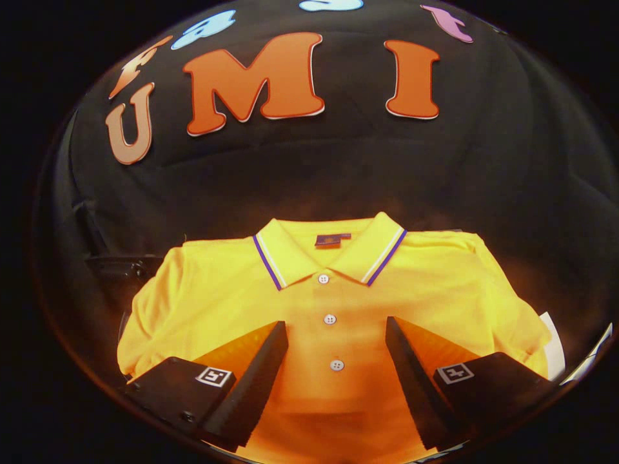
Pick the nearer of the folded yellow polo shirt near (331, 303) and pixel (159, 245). Going with the folded yellow polo shirt near (331, 303).
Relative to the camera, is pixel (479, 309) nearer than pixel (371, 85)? Yes
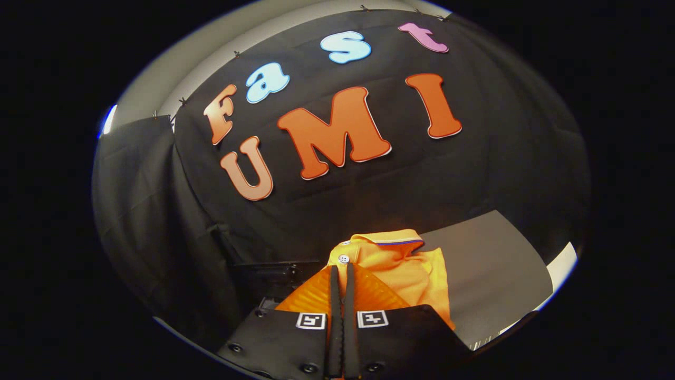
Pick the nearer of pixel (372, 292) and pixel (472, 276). Going with pixel (372, 292).
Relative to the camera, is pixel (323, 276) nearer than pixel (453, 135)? Yes
